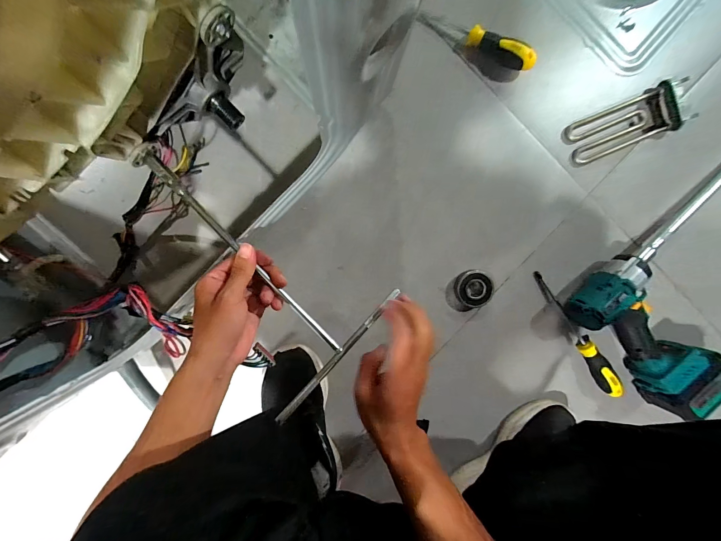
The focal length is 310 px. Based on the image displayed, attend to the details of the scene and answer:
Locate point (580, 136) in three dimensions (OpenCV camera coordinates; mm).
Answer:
(340, -208, 483)

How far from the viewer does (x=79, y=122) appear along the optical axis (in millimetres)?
209

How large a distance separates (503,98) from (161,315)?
54.2 cm

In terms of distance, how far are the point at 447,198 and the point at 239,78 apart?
0.361 meters

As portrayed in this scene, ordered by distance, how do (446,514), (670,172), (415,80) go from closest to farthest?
1. (446,514)
2. (415,80)
3. (670,172)

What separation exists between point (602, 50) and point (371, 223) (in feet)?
1.449

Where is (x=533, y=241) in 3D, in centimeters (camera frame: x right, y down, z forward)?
(28.1, -4.8, 50.9)

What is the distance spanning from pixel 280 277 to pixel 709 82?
71.6cm

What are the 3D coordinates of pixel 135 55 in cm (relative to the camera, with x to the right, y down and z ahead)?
(-13.9, -13.2, 19.2)

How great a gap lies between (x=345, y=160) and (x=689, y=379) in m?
0.603

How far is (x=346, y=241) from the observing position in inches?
19.95

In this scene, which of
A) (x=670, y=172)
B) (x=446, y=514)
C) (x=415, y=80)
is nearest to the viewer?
(x=446, y=514)

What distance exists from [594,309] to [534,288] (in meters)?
0.084

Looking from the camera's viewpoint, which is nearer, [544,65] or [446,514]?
[446,514]

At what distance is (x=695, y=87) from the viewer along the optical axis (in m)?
0.493

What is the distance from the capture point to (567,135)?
48.7cm

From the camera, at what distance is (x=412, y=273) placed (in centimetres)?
51.5

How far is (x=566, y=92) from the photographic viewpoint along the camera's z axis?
48.9 centimetres

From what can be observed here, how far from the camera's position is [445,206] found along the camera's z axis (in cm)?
49.7

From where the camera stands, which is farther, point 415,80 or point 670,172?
point 670,172

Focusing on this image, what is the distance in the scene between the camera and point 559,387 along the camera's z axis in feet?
1.781

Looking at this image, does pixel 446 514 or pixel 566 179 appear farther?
pixel 566 179

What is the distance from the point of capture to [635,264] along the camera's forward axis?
0.465 meters
